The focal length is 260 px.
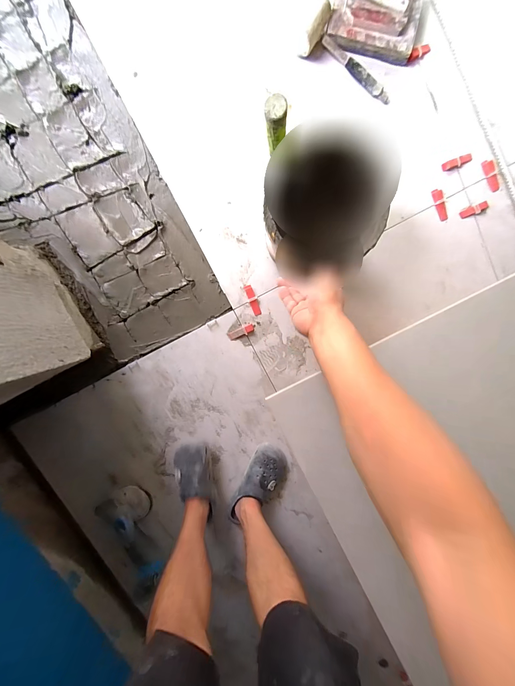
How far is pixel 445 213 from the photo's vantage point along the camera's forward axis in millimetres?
755

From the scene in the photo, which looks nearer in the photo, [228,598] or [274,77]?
[274,77]

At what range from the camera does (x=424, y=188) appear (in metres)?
0.744

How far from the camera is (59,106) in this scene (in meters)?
0.690

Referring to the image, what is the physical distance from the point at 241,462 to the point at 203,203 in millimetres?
781

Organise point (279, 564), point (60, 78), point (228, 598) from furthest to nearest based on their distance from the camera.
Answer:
point (228, 598) > point (60, 78) > point (279, 564)

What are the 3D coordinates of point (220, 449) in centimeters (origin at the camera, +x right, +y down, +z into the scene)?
(-11.6, 33.0, 81.8)

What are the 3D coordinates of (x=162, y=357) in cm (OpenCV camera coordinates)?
(-28.1, 4.2, 77.5)

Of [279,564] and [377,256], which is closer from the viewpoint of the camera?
[279,564]

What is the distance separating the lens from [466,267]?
0.793 m

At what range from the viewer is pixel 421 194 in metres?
0.745

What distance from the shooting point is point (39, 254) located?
0.699m

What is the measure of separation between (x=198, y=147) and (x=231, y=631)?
5.191 feet

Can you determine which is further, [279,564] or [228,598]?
[228,598]

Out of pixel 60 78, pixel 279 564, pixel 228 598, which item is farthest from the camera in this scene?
pixel 228 598

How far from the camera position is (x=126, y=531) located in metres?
0.746

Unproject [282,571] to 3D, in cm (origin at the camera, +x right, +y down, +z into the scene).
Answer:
(5.0, 45.4, 52.2)

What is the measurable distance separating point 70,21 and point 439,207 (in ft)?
3.551

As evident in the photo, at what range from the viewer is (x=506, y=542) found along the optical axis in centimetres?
18.5

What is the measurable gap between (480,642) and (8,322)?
0.665 m

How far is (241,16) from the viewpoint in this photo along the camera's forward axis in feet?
2.214

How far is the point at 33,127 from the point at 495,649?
1166mm

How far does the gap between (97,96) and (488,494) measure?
3.569 feet
